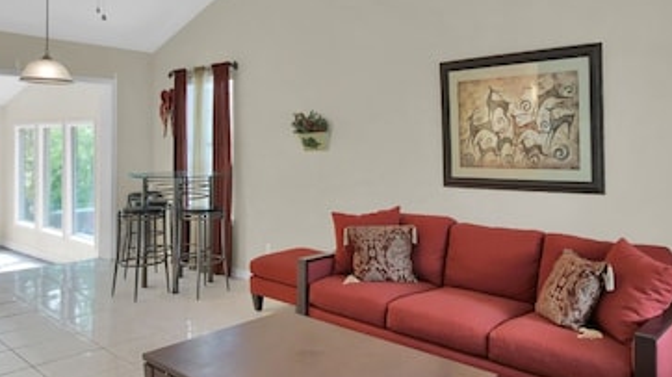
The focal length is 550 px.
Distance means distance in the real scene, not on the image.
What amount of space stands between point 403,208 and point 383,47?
4.32ft

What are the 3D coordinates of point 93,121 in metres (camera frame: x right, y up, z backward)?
(-3.24, 0.94, -7.95)

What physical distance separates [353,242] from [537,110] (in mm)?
1534

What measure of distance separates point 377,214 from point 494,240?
0.96 metres

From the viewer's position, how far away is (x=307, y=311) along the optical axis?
385cm

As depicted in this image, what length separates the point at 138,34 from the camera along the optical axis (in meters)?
6.72

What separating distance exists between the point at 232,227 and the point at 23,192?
5915mm

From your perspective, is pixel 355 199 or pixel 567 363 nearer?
pixel 567 363

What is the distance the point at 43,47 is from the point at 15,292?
8.78ft

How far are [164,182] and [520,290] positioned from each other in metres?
4.88

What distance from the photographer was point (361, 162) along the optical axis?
4626mm

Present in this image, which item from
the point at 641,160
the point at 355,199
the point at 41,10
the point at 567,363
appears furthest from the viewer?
the point at 41,10

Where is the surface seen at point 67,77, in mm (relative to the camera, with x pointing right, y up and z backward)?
(-2250, 971, -4981)

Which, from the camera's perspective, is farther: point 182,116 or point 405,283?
point 182,116

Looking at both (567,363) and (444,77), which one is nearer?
(567,363)

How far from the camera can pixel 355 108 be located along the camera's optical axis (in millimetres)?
4632

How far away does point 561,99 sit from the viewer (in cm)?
329

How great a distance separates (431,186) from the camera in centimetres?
412

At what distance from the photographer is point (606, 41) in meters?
3.07

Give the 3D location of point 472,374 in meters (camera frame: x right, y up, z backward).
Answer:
(0.54, -0.72, -2.12)

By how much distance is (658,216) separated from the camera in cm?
296

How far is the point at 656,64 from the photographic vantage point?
2.89 m

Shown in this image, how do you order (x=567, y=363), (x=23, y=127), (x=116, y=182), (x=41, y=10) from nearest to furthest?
(x=567, y=363), (x=41, y=10), (x=116, y=182), (x=23, y=127)
